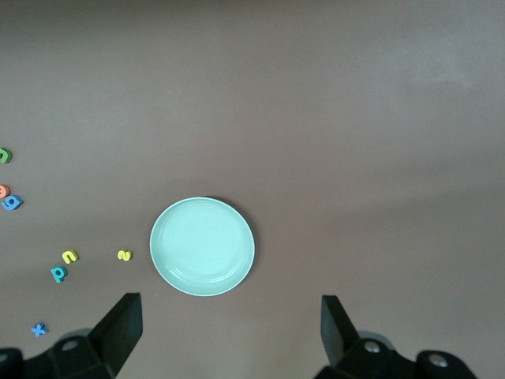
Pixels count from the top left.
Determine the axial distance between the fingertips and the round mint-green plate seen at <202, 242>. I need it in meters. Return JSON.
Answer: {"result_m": 0.422}
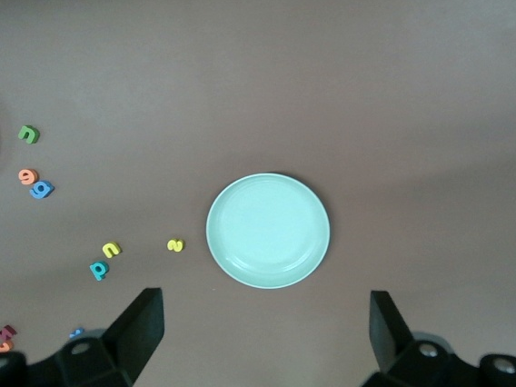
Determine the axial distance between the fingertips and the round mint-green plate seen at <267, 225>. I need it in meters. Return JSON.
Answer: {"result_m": 0.413}
